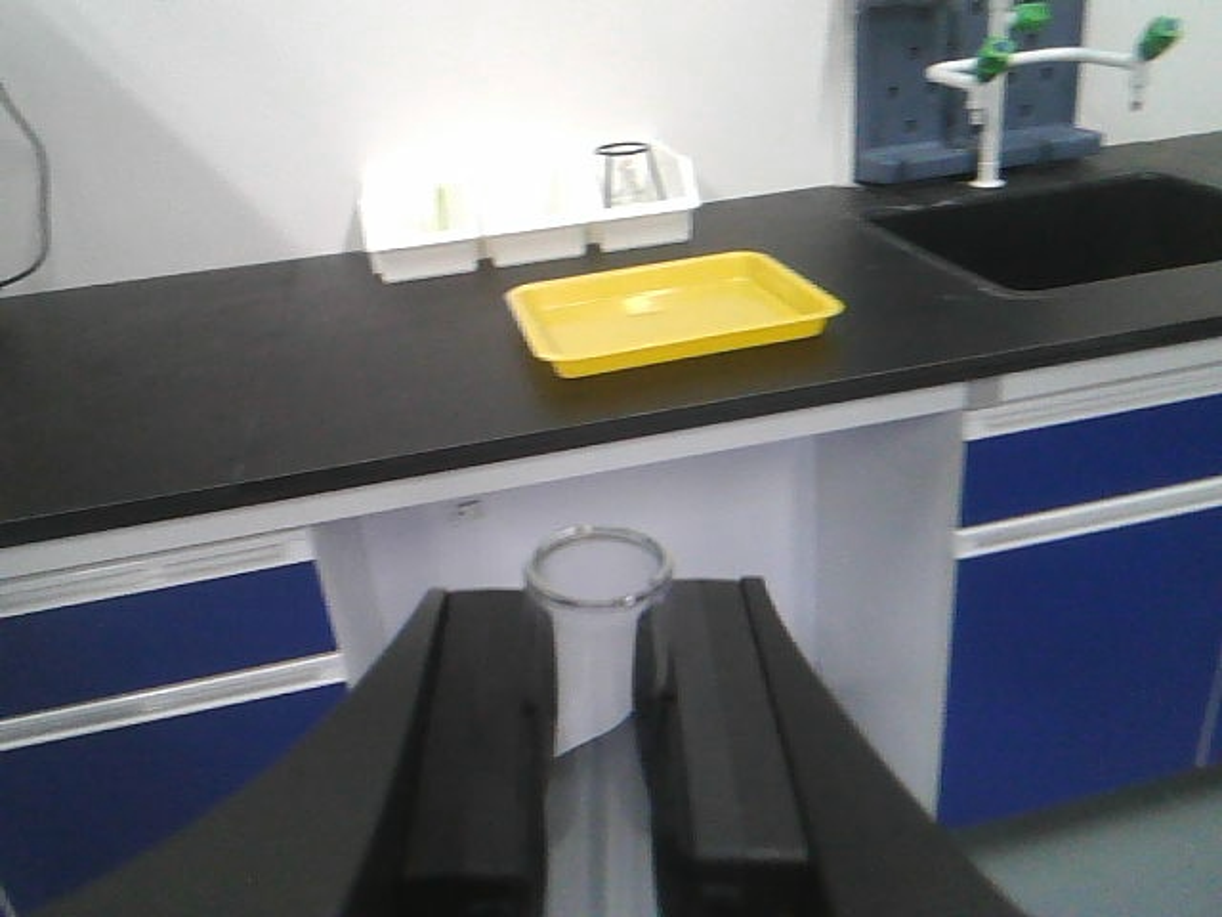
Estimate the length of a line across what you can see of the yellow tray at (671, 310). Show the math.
Physical size ≈ 33.1 cm
Edge pixels: (524, 335), (814, 286)
Size in pixels = √((814 − 524)² + (335 − 286)²) = 294 px
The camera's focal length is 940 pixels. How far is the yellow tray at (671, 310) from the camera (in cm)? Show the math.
Distance = focal length × physical size ÷ size in pixels = 940 × 33.1 ÷ 294 = 105.8 cm
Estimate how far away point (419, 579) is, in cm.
131.7
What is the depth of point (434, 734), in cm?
9.3
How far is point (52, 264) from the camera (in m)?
1.422
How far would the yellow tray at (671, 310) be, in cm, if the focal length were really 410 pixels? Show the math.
Distance = focal length × physical size ÷ size in pixels = 410 × 33.1 ÷ 294 = 46.2 cm
